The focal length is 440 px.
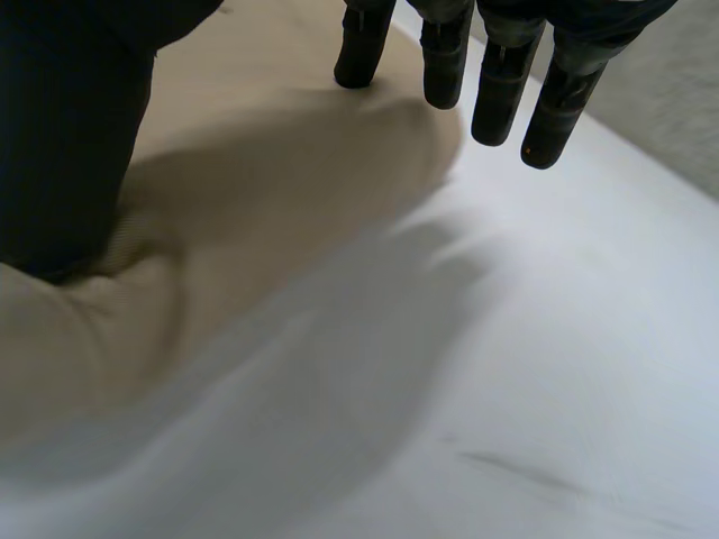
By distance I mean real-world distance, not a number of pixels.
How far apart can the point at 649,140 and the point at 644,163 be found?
0.053 m

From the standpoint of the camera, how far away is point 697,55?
0.463m

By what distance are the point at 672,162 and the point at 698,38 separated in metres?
0.126

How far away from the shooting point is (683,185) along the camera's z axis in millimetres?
476

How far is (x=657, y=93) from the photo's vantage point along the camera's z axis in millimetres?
494

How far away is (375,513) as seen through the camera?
171mm

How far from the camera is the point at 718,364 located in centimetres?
25.8

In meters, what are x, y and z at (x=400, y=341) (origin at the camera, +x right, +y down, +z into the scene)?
(0.022, 0.037, 0.217)

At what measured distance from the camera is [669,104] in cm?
49.0

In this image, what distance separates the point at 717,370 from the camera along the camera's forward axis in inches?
10.05

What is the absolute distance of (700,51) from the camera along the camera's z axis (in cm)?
46.1

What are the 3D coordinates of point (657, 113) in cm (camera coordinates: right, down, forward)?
(34.4, -17.3, 49.9)

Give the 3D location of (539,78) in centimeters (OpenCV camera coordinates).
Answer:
(23.9, -24.4, 57.2)

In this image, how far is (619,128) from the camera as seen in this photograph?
529 mm
